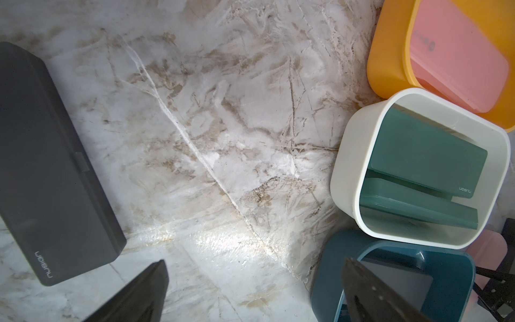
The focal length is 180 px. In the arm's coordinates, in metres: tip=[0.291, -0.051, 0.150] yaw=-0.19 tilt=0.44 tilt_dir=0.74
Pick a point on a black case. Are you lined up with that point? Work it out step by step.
Black case: at (56, 211)
Where the gripper would land: (224, 197)
Gap right in the image ≈ -0.155 m
Gap up in the image ≈ 0.006 m (as if seen from straight overhead; perspective puts the point's pixel below the landing spot)
Image right, in the arm's axes = (cos(yaw), sin(yaw)) = (cos(-0.19), sin(-0.19)) = (0.982, -0.189)
Image up, in the arm's axes = (-sin(yaw), cos(yaw)) = (0.189, 0.982)
Move = gap right × image right + gap up × image up = -0.155 × (0.982, -0.189) + 0.006 × (0.189, 0.982) = (-0.151, 0.035) m
New position = tip + move = (0.291, -0.051) + (-0.151, 0.035) = (0.140, -0.016) m
Length of the move = √((-0.151)² + 0.035²) = 0.155 m
Lined up (within 0.02 m)? 0.155 ≥ 0.02, so no
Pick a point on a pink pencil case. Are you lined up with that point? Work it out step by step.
Pink pencil case: at (460, 67)
Where the gripper would land: (224, 197)
Gap right in the image ≈ 0.303 m
Gap up in the image ≈ 0.153 m
Image right, in the arm's axes = (cos(yaw), sin(yaw)) = (cos(-0.19), sin(-0.19)) = (0.982, -0.189)
Image up, in the arm's axes = (-sin(yaw), cos(yaw)) = (0.189, 0.982)
Move = gap right × image right + gap up × image up = 0.303 × (0.982, -0.189) + 0.153 × (0.189, 0.982) = (0.326, 0.093) m
New position = tip + move = (0.291, -0.051) + (0.326, 0.093) = (0.617, 0.042) m
Length of the move = √(0.326² + 0.093²) = 0.339 m
Lined up (within 0.02 m)? 0.339 ≥ 0.02, so no
